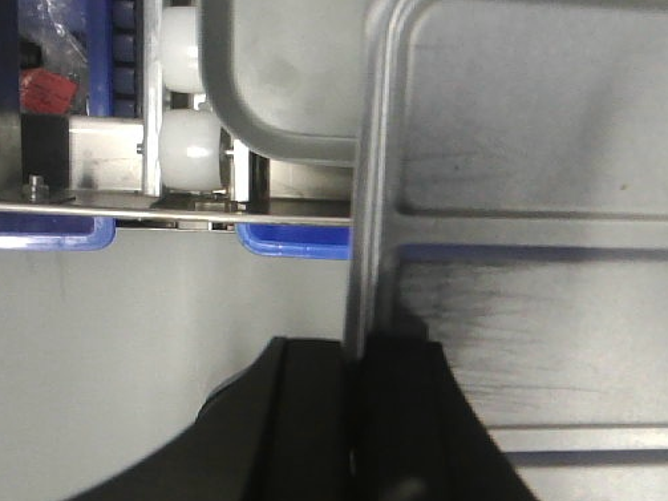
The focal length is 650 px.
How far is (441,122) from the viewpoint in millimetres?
119

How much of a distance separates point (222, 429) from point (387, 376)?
0.096 feet

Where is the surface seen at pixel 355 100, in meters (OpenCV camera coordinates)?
(0.008, -0.057, 0.249)

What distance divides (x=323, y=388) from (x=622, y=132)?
7.5 cm

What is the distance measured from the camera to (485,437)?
88 millimetres

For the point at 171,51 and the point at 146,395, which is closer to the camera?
the point at 171,51

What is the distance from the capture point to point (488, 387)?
137 mm

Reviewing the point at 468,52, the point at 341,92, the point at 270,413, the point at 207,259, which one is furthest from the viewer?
the point at 207,259

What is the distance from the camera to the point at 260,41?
0.781 ft

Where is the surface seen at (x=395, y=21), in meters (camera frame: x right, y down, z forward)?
(0.011, -0.040, 0.115)

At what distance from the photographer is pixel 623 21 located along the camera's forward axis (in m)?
0.119

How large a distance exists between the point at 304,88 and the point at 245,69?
0.023 meters

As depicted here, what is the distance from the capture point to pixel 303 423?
0.092 meters

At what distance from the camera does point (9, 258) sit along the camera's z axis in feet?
3.151

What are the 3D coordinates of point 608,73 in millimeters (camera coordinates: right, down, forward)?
(51, -33, 121)

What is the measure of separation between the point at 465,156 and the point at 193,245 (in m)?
0.911

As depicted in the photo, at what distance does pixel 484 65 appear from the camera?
11.8cm

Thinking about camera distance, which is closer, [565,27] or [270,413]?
[270,413]

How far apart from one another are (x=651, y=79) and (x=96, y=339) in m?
1.008

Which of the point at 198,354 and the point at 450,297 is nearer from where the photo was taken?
the point at 450,297

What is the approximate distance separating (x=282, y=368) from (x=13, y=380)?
3.472 feet

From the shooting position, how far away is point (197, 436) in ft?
0.272

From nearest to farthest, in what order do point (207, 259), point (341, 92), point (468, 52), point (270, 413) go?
point (270, 413)
point (468, 52)
point (341, 92)
point (207, 259)
